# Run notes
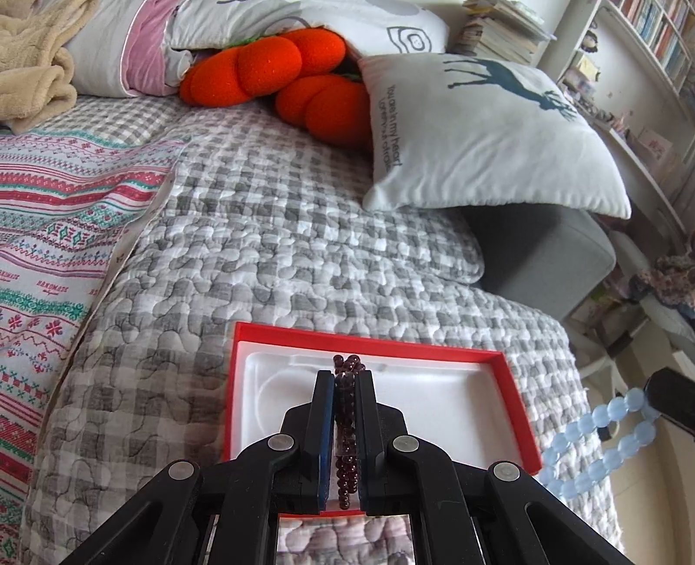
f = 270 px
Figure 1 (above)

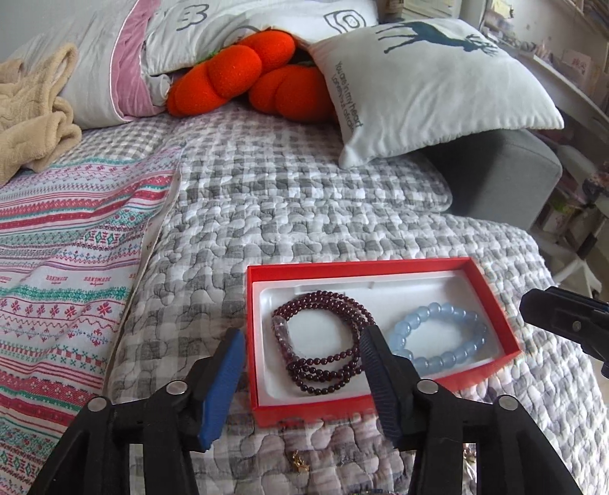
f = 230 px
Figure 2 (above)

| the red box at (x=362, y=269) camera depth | 8 inches |
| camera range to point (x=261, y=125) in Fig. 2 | 21 inches |
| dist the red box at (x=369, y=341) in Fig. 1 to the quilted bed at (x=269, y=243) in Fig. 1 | 6 inches |
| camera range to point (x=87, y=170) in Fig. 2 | 16 inches |
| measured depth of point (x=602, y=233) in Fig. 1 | 15 inches |
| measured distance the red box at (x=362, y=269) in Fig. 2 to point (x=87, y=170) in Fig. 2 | 21 inches |
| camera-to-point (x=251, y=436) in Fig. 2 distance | 6 inches |
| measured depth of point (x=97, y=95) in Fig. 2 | 18 inches |
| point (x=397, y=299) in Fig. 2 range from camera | 8 inches |
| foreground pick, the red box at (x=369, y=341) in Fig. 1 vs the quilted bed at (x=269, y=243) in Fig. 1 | The red box |
